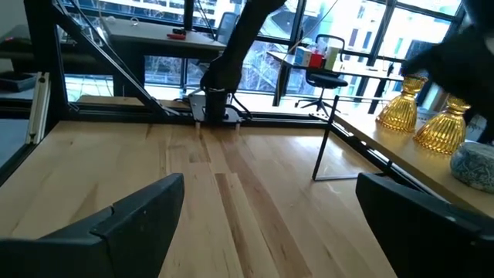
[request] You're trying to reach the amber candle stick holder at [397, 118]. Move left or right?
[reply] right
[request] How far ahead along the tool axis is the amber candle stick holder at [397, 118] from the TCP?
[reply] 32.9 cm
